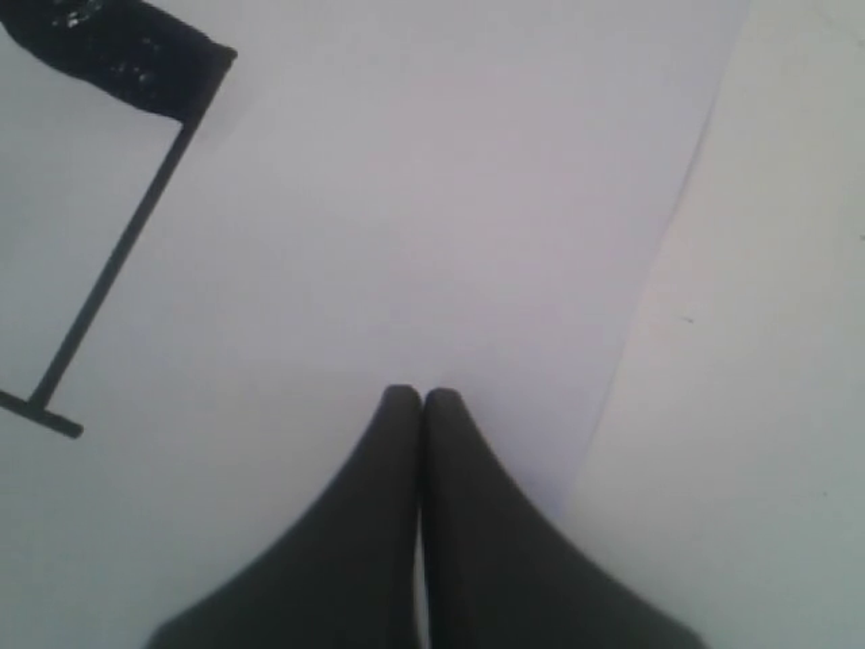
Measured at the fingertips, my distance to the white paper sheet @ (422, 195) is two inches.
